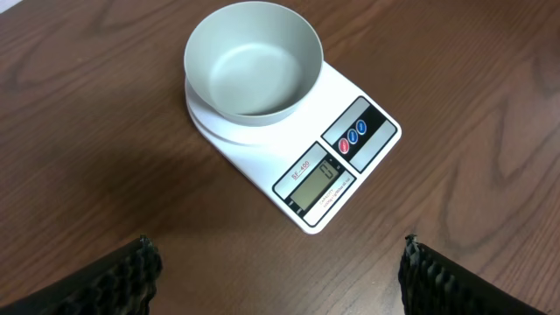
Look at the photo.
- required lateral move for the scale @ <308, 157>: Right
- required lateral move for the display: Right
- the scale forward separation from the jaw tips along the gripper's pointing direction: 7 in
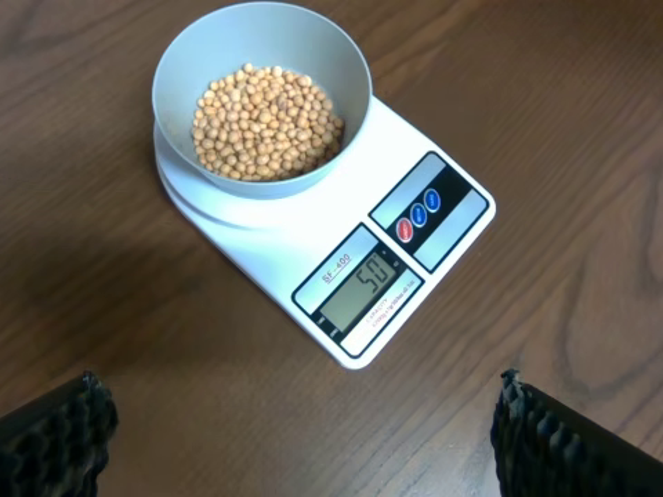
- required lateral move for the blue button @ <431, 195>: Right
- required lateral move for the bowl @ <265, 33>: Left
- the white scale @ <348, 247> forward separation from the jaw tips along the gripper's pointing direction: 7 in
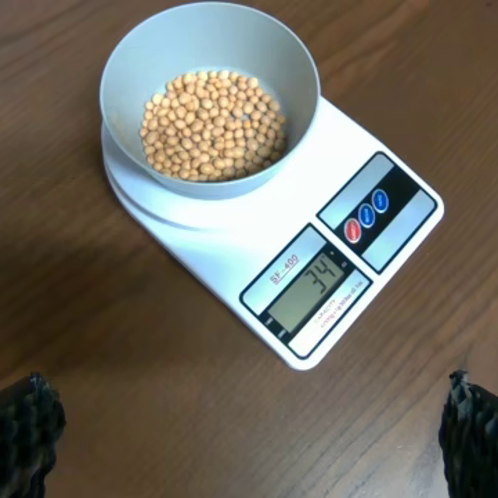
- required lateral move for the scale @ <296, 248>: Right
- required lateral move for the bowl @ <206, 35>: Left
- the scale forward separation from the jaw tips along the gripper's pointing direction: 7 in
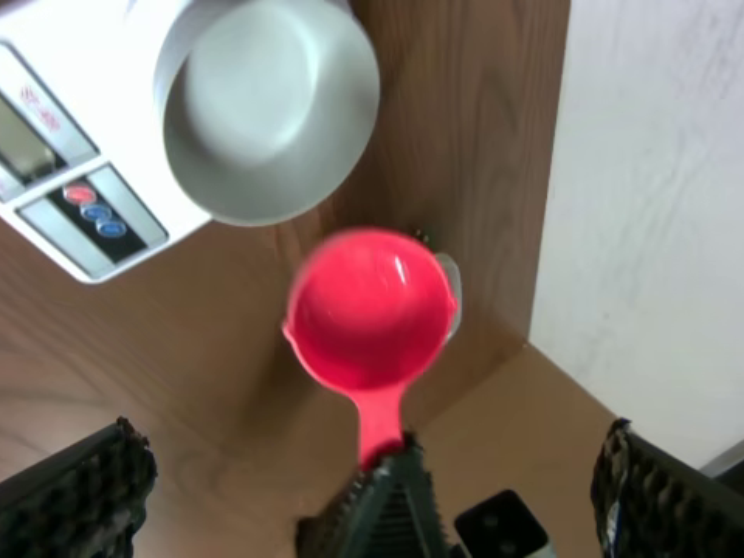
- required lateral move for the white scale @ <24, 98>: Left
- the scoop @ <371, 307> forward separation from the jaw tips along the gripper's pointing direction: 4 in
